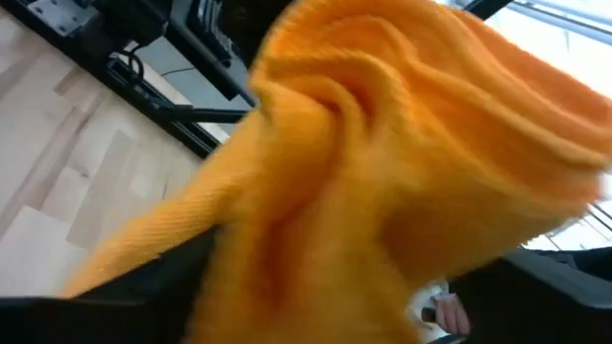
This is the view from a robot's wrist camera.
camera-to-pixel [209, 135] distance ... 66.5 centimeters
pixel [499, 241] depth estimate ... 7.2 centimeters
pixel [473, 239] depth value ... 7.2 centimeters
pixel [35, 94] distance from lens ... 38.8 centimeters
